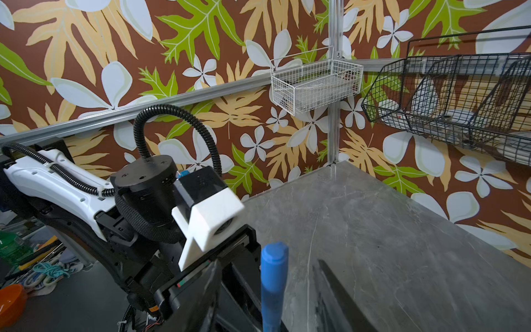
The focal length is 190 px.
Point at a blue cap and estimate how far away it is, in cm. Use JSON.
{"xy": [275, 253], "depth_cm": 8.7}
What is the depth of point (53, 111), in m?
0.468
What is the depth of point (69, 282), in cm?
57.5
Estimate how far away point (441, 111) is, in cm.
46.0
